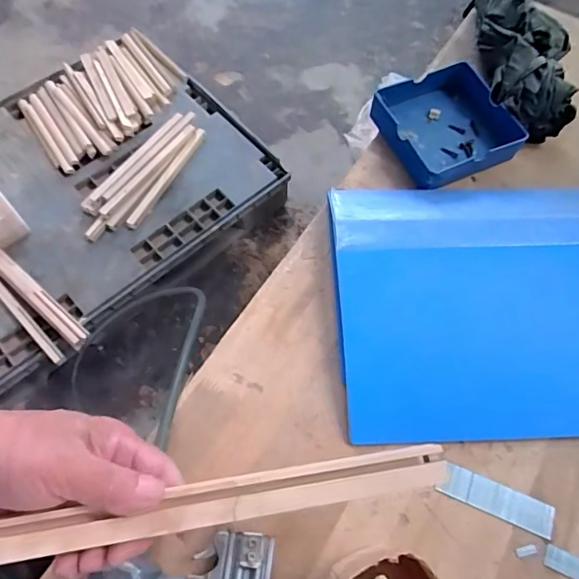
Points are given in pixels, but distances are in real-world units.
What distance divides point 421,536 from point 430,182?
375 mm

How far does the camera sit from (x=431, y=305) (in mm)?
495

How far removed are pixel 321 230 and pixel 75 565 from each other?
39.1 cm

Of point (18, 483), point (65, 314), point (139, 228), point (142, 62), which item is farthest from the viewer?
point (142, 62)

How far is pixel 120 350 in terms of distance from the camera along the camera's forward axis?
1.27m

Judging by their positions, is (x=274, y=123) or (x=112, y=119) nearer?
(x=112, y=119)

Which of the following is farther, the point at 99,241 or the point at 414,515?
the point at 99,241

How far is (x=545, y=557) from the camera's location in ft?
1.36

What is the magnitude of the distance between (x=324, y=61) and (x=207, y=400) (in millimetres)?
1645

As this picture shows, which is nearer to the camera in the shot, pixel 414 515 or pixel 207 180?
pixel 414 515

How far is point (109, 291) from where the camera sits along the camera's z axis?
120.1 centimetres

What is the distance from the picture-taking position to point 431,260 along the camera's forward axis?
502 mm

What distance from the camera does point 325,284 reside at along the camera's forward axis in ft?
1.71

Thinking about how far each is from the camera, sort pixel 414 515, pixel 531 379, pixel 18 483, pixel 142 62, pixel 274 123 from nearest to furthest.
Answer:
pixel 18 483 < pixel 414 515 < pixel 531 379 < pixel 142 62 < pixel 274 123

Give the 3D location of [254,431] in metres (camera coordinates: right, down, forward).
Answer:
(-0.033, 0.137, 0.456)

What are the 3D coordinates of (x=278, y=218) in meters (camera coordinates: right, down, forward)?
(-0.033, -0.216, 1.452)

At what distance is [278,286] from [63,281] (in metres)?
0.91

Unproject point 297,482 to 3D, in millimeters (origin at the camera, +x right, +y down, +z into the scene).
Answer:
(5, 121, 298)

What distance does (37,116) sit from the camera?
1387 millimetres

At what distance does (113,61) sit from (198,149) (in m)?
0.42

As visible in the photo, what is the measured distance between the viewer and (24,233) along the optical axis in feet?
3.98

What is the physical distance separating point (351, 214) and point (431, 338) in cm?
16.1

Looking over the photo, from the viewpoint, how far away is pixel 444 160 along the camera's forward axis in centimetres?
60.4
